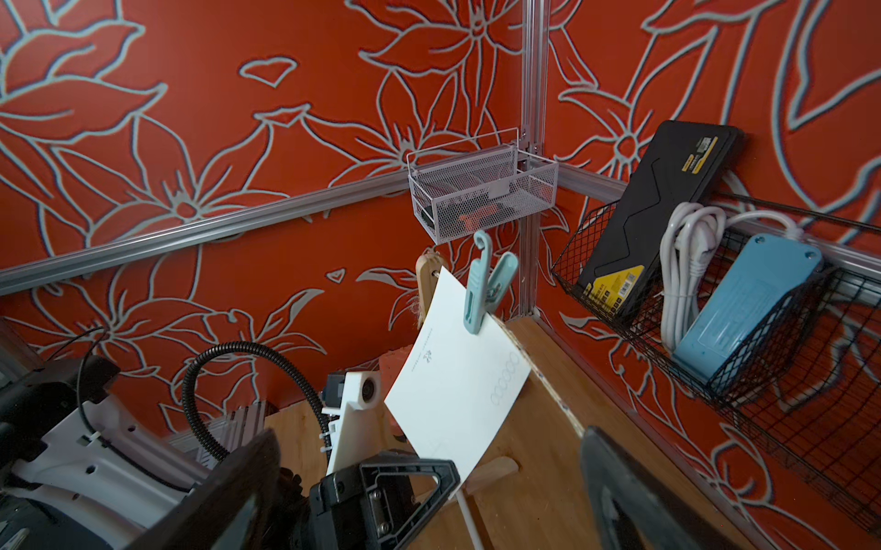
How far to the side of the end effector does the teal plastic clothespin at <487, 289> lie? Use a full sentence. In the left-right direction, the teal plastic clothespin at <487, 289> is displaced from the claw by 3.5 centimeters to the right.
How deep is the teal plastic clothespin at <487, 289> relative to the fingertips, in the gripper's pointing direction? Use a full sentence. Only counting the approach direction, the teal plastic clothespin at <487, 289> is forward of the fingertip plane by 10.7 centimeters.
